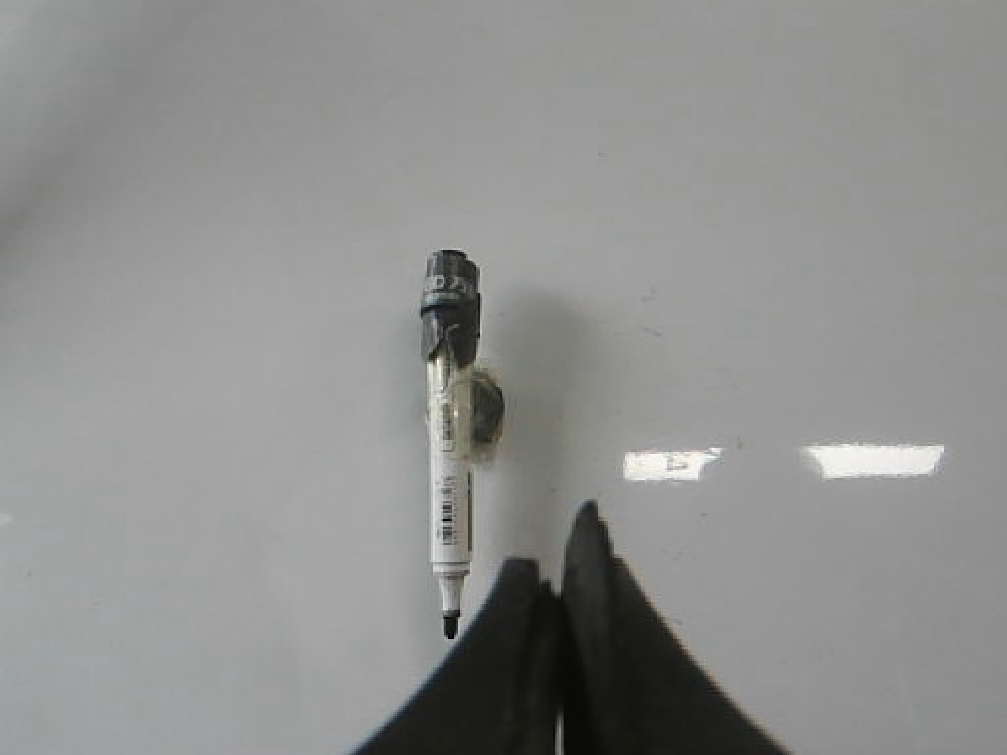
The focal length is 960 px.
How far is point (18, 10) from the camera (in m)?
0.39
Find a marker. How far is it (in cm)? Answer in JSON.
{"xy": [451, 439], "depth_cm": 33.2}
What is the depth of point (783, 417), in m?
0.36
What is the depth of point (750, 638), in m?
0.35
